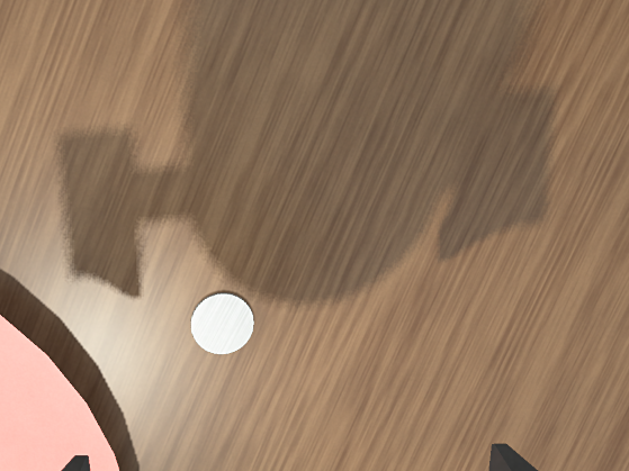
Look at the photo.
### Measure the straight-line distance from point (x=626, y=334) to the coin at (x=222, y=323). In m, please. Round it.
0.16 meters

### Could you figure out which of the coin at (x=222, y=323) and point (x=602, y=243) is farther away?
point (x=602, y=243)

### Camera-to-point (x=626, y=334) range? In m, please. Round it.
0.26 meters

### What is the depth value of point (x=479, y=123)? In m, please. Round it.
0.23 meters

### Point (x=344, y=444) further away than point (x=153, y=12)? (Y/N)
Y

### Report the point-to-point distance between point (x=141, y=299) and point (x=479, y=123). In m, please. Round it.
0.14 meters

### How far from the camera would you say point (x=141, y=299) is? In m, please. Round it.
0.21 meters

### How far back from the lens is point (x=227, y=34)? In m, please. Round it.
0.20 meters

